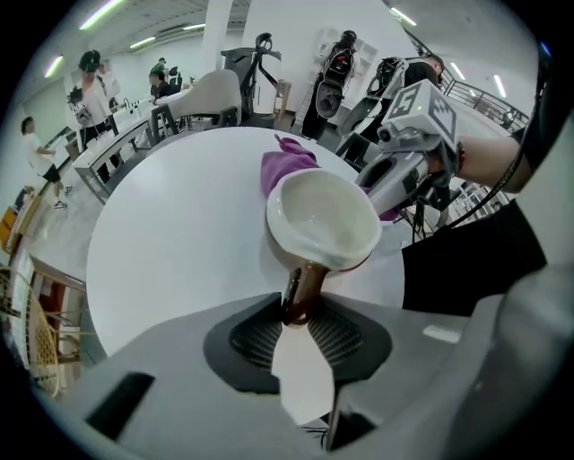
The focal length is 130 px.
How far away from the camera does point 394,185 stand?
0.389 ft

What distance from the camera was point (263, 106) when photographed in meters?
1.488

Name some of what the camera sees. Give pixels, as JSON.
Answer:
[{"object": "mug", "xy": [324, 220]}]

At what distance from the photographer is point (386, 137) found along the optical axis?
0.141 metres

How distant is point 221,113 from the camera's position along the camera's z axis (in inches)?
17.02

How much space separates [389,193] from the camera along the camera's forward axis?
0.405 feet
